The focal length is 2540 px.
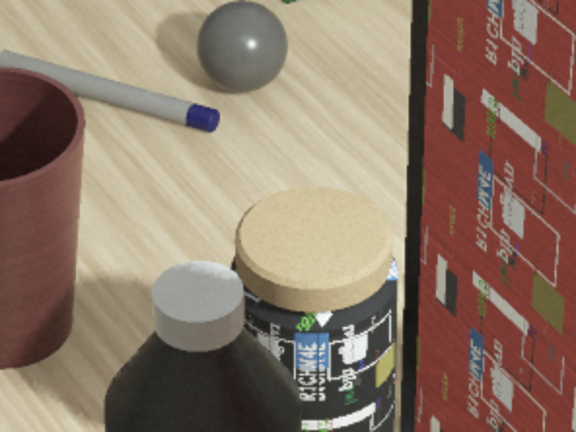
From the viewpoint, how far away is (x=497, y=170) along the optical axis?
0.721 metres

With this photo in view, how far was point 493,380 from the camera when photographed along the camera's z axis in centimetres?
76.9

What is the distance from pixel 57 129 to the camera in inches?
40.41

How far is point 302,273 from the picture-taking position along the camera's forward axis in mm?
913

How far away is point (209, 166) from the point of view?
45.08 inches

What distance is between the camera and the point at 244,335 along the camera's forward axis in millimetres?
842

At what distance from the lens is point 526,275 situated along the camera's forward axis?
0.728 meters

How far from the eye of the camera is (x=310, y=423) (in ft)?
3.114
